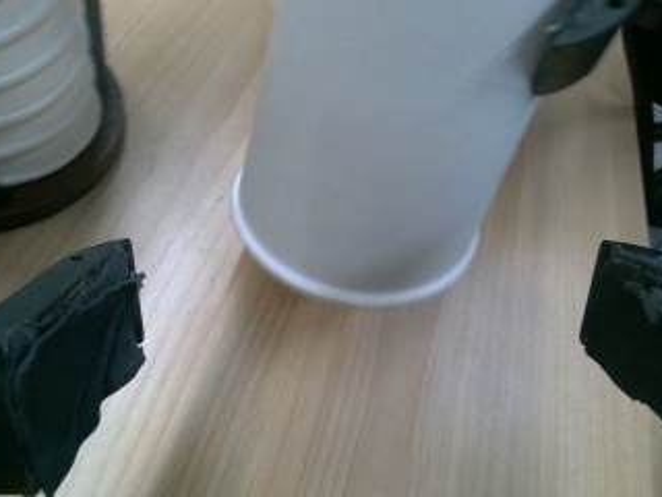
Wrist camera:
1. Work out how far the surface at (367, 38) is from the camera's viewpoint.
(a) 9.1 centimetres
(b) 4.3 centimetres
(a)
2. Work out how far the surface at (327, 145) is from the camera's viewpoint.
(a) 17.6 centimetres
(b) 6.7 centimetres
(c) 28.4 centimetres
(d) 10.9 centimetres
(d)
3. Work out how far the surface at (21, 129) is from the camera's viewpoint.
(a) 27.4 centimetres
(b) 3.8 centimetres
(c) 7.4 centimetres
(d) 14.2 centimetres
(d)
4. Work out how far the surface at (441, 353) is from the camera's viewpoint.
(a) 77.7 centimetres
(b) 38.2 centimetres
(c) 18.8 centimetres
(c)
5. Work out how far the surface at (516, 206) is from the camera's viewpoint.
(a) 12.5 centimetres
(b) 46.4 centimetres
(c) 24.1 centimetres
(c)
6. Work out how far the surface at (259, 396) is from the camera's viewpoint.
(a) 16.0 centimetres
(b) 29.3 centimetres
(a)
